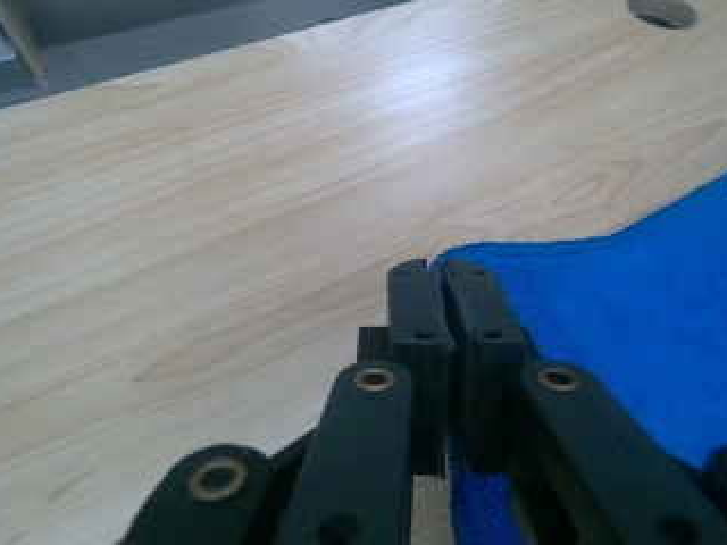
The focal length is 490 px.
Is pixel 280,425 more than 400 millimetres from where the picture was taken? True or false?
false
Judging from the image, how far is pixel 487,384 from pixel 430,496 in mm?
101
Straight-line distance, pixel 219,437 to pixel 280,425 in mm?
21
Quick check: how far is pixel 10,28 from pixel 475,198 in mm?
1309
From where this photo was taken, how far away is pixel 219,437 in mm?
171
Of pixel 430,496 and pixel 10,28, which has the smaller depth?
pixel 430,496
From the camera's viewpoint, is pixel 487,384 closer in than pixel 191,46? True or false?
true
